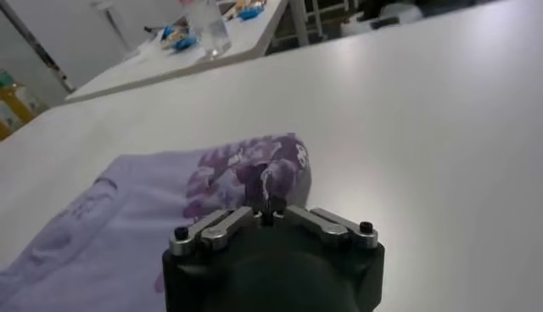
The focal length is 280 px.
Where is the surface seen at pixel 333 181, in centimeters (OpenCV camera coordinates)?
(5.5, 2.1, 26.5)

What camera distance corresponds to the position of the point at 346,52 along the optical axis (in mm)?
471

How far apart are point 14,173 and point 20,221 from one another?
19.0 centimetres

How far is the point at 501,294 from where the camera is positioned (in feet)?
0.540

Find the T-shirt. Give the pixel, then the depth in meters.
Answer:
(161, 220), 0.288 meters

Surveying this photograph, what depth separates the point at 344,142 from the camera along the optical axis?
30.5 cm

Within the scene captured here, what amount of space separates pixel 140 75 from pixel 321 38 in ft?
7.987

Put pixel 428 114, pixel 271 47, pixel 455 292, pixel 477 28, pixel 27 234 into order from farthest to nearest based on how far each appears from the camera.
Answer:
pixel 271 47 > pixel 477 28 > pixel 27 234 > pixel 428 114 > pixel 455 292

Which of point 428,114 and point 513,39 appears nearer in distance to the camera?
point 428,114

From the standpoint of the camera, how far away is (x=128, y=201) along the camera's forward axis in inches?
12.47

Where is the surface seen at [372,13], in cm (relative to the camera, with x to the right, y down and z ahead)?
(73.0, -107.8, 207.7)

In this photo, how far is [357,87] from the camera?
1.246 ft

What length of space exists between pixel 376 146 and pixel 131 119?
45.3 cm

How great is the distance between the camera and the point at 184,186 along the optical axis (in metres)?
0.305

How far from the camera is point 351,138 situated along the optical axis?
305 mm

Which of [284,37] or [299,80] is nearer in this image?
[299,80]

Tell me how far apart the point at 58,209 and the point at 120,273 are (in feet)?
0.643

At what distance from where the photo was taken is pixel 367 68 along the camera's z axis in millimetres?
412
